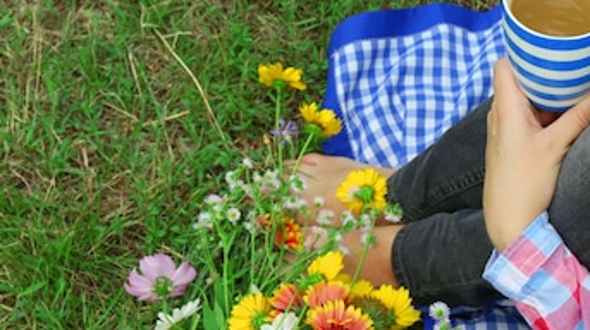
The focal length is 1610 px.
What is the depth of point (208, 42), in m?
1.57
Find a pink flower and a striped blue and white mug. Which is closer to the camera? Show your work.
Pink flower: at (159, 279), depth ~ 135.1 cm
Striped blue and white mug: at (561, 23), depth ~ 120.9 cm
Compare the depths: 120.9 < 135.1
Answer: striped blue and white mug
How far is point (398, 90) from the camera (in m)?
1.57
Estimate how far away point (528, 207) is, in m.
1.20
